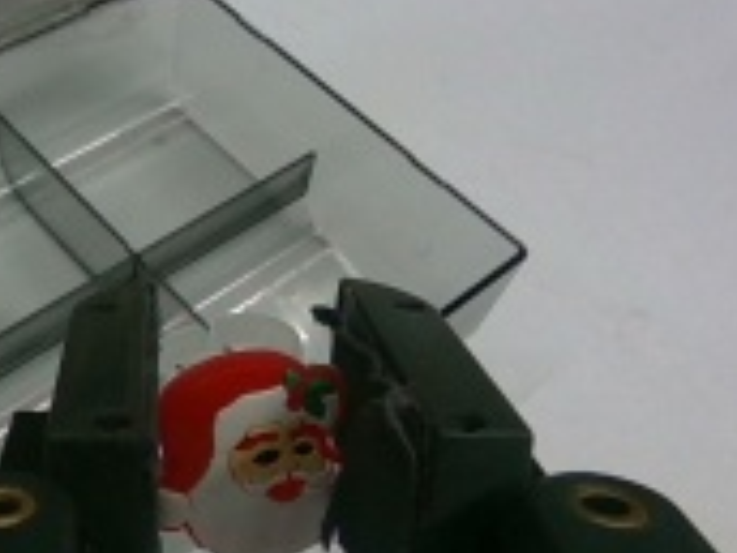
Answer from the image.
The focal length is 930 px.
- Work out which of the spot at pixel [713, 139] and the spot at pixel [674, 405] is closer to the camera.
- The spot at pixel [674, 405], it seems.
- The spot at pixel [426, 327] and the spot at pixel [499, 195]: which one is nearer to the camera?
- The spot at pixel [426, 327] is the nearer one.
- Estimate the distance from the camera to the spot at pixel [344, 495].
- Its depth is about 8.9 centimeters.
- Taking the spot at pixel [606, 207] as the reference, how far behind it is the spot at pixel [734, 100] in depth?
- Looks like 4.8 centimeters.
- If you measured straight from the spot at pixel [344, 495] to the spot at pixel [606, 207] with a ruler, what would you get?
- They're about 22.7 centimeters apart.
